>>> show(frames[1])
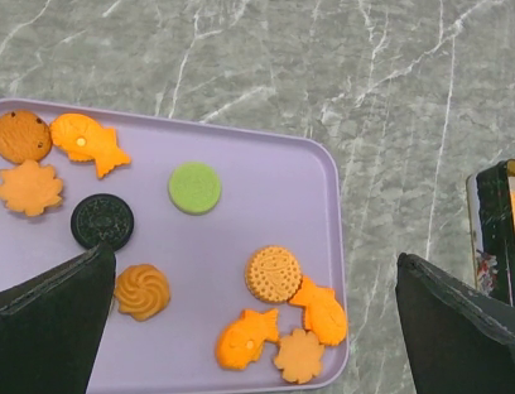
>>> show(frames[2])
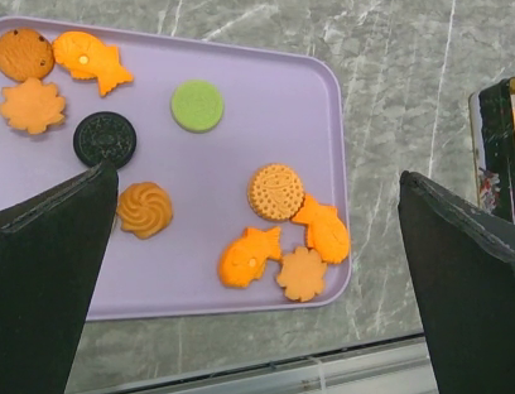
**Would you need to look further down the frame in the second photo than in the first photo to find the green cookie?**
No.

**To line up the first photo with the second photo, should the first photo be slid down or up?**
Up.

